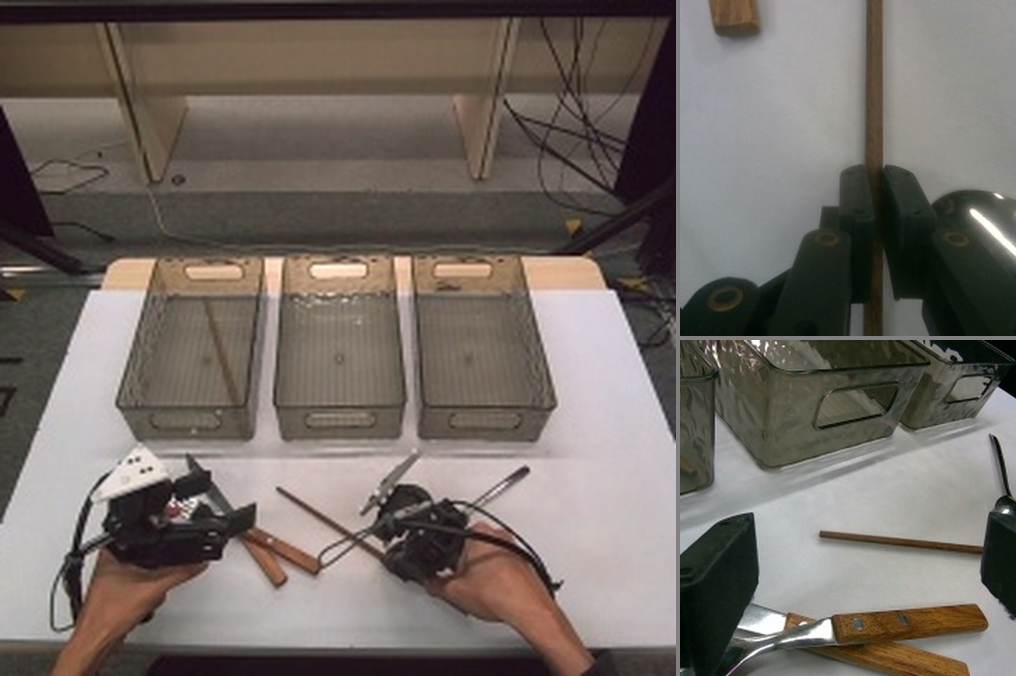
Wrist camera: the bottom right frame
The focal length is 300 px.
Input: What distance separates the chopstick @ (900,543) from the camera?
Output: Approximately 0.210 m.
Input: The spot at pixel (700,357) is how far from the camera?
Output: Approximately 0.157 m.
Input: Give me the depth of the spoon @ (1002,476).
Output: Approximately 0.316 m.
